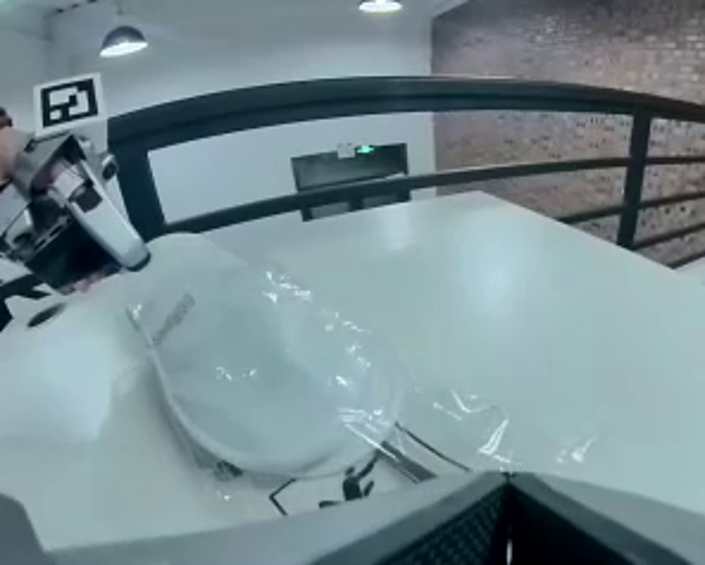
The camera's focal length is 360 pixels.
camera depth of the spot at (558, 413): 0.6 ft
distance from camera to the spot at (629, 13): 6.3 ft
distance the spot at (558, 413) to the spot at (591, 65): 11.9 ft
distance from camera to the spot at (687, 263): 4.1 ft
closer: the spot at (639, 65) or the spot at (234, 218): the spot at (234, 218)
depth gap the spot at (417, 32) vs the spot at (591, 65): 8.7 ft
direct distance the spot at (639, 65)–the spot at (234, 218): 10.3 ft
